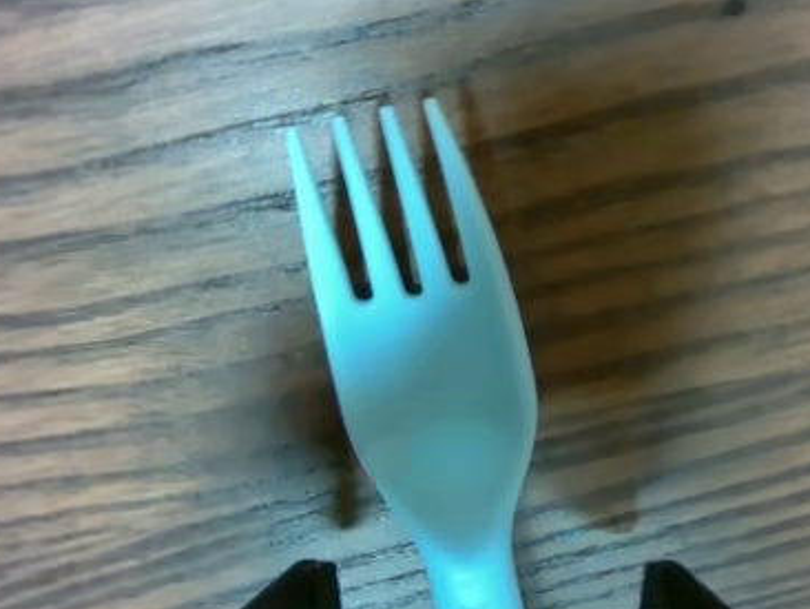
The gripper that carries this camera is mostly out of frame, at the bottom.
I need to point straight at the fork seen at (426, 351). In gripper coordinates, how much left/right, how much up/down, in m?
0.006 metres left, 0.033 metres up
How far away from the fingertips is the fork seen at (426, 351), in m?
about 0.035 metres
